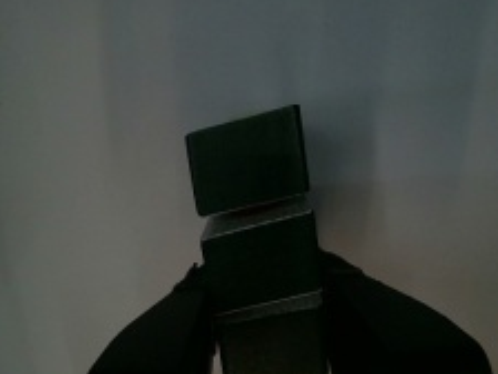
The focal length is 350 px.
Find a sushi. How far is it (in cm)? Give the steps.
Position in the image: (252, 170)
Endpoints: (192, 174), (303, 148)
Size in the image = √((303 − 192)² + (174 − 148)²) = 114 px
Physical size ≈ 3.3 cm
Distance = focal length × physical size / size in the image = 350 × 3.3 / 114 = 10.1 cm
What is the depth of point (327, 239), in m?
0.149
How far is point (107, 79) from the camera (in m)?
0.156
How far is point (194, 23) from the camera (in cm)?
14.3
